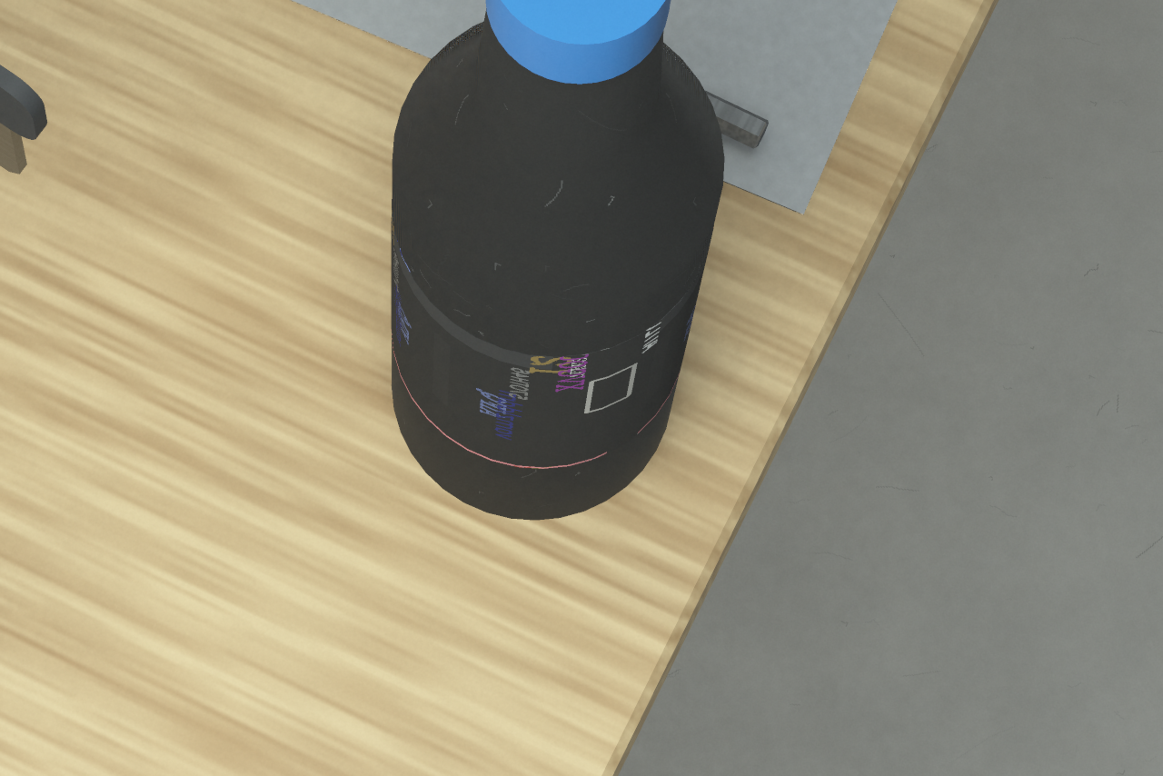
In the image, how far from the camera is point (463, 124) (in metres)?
0.697

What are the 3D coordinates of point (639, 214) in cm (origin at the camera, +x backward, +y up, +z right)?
(-70.4, 3.0, 1.0)

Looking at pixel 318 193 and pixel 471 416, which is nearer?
pixel 471 416

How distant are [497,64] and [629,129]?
0.029 metres

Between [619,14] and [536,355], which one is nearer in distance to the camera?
[619,14]

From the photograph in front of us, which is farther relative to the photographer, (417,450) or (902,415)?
(902,415)

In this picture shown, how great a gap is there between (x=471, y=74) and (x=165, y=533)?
189 millimetres

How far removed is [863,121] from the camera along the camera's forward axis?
0.882 meters

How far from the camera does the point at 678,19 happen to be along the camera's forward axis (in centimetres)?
88.7

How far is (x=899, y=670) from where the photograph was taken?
163.4 centimetres

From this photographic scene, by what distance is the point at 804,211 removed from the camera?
875mm

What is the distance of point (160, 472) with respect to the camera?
0.852 m

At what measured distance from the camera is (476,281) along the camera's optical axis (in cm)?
71.8

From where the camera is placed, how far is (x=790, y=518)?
1650mm

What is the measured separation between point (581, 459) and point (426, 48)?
0.385 ft

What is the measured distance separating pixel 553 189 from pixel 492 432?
112mm

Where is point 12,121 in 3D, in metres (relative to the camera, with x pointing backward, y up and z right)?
(-0.752, 0.050, -0.106)
